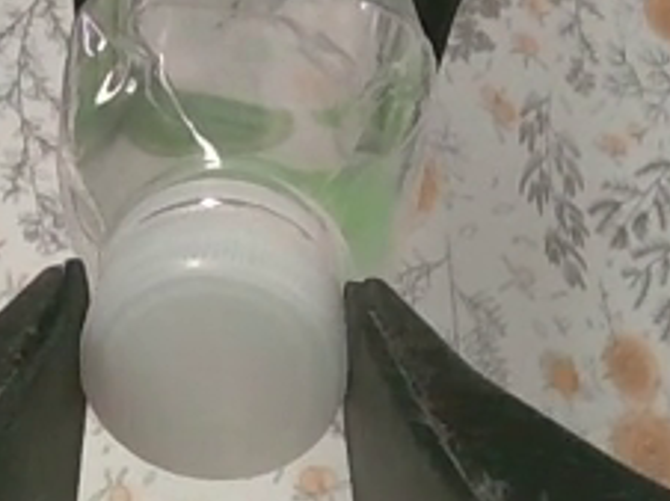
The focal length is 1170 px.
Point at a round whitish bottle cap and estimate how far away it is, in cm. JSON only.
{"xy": [211, 327], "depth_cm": 13.5}
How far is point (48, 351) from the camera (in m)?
0.12
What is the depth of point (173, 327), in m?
0.14
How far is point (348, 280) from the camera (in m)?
0.14
